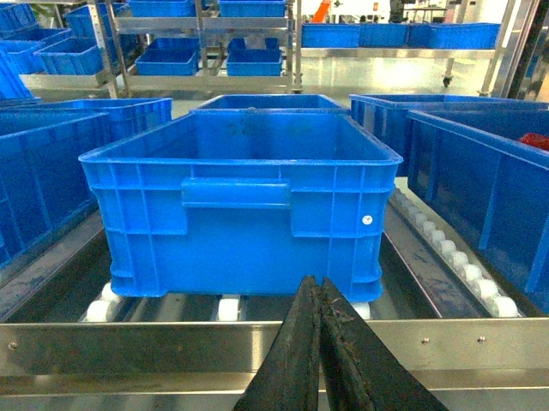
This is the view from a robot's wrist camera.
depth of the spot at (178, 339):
12.7in
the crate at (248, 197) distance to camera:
12.7in
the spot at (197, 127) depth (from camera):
29.0in
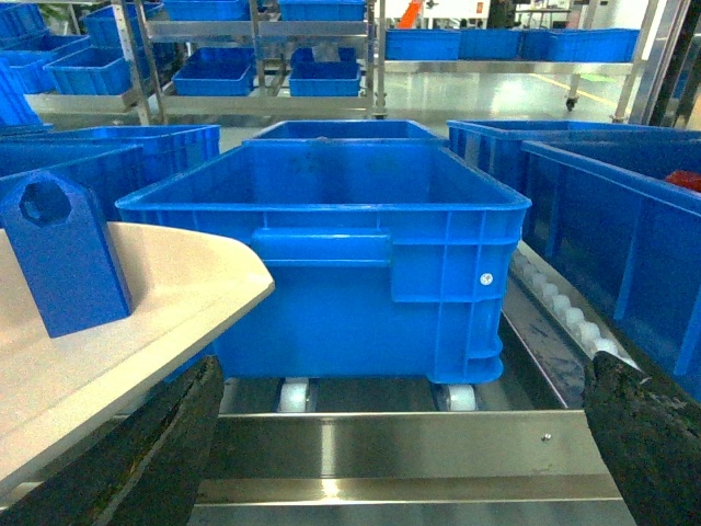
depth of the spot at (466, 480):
13.5in
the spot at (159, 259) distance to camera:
12.2in
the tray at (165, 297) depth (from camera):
12.1in
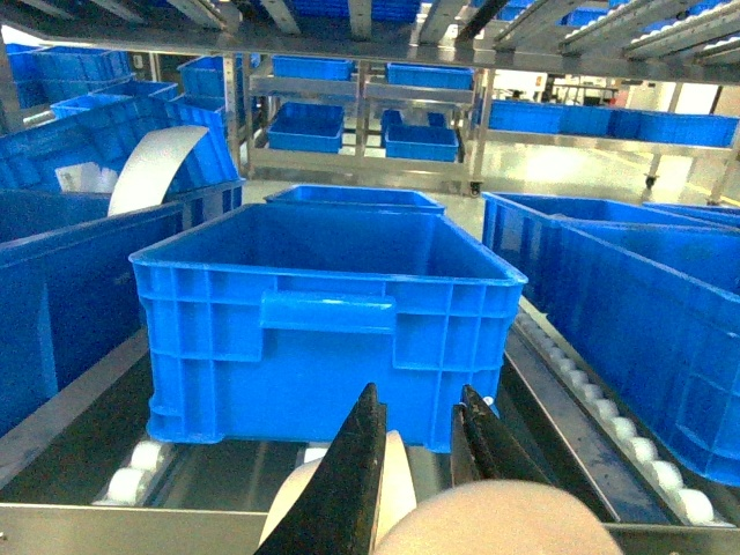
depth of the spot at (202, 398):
15.1in
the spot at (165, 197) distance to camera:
27.9in
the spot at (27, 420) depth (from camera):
15.5in
